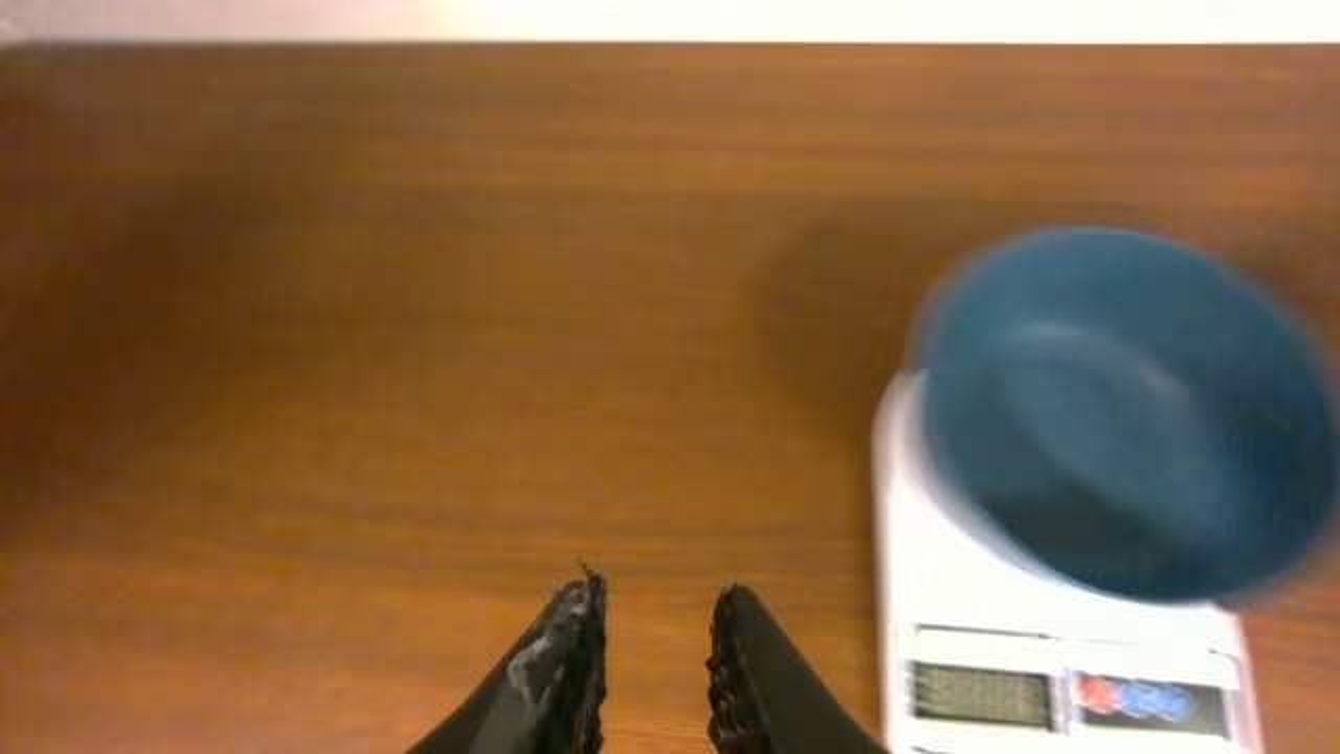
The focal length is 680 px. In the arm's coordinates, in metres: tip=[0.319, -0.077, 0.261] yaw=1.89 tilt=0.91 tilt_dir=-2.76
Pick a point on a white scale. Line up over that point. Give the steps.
White scale: at (1035, 667)
Going straight down, the gripper lands at: (711, 684)
Offset right in the picture ≈ 0.150 m
Offset up in the picture ≈ 0.007 m
Picture right, in the arm's axes = (cos(yaw), sin(yaw)) = (cos(1.89), sin(1.89)) = (-0.314, 0.949)
Picture up, in the arm's axes = (-sin(yaw), cos(yaw)) = (-0.949, -0.314)
Move = offset right × picture right + offset up × picture up = 0.150 × (-0.314, 0.949) + 0.007 × (-0.949, -0.314) = (-0.054, 0.140) m
Target = tip + move = (0.319, -0.077) + (-0.054, 0.140) = (0.265, 0.063) m
Distance to move = √((-0.054)² + 0.140²) = 0.150 m
Lined up before moving (within 0.02 m)? 0.150 ≥ 0.02, so no
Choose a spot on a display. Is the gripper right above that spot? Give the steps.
Display: at (970, 694)
Going straight down, the gripper lands at: (711, 684)
Offset right in the picture ≈ 0.119 m
Offset up in the picture ≈ -0.003 m
Picture right, in the arm's axes = (cos(yaw), sin(yaw)) = (cos(1.89), sin(1.89)) = (-0.314, 0.949)
Picture up, in the arm's axes = (-sin(yaw), cos(yaw)) = (-0.949, -0.314)
Move = offset right × picture right + offset up × picture up = 0.119 × (-0.314, 0.949) + (-0.003) × (-0.949, -0.314) = (-0.035, 0.114) m
Target = tip + move = (0.319, -0.077) + (-0.035, 0.114) = (0.284, 0.037) m
Distance to move = √((-0.035)² + 0.114²) = 0.119 m
Lined up (within 0.02 m)? 0.119 ≥ 0.02, so no
